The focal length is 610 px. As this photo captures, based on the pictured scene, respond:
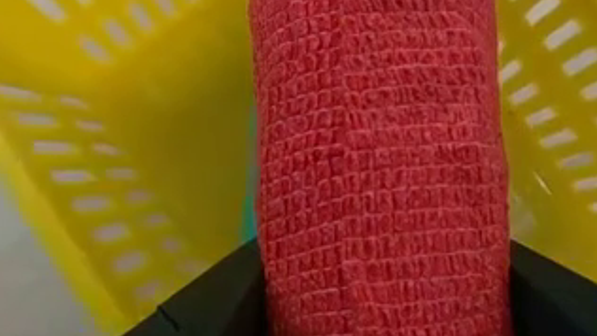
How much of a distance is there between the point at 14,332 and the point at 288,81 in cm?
12.0

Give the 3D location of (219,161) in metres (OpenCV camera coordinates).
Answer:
(-0.021, -0.002, 0.165)

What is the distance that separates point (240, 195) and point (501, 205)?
90mm

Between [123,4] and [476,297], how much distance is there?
110 mm

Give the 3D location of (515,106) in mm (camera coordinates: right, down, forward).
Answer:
(58, -16, 161)

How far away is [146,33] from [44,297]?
7.5cm

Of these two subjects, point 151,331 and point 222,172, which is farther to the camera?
point 222,172

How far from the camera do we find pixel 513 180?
166 mm

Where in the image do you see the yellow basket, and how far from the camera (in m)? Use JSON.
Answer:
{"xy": [95, 87], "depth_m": 0.162}

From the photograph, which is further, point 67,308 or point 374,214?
point 67,308

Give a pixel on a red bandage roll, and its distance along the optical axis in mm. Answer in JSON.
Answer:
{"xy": [379, 127], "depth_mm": 81}

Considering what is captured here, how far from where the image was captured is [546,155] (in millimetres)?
159

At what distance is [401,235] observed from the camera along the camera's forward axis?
0.08m

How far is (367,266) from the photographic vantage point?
78mm

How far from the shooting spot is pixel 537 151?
0.529ft

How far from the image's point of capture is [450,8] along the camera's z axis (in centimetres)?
8.5

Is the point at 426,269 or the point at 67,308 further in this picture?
the point at 67,308

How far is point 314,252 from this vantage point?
0.08m

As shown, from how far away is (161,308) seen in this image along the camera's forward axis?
0.252 ft
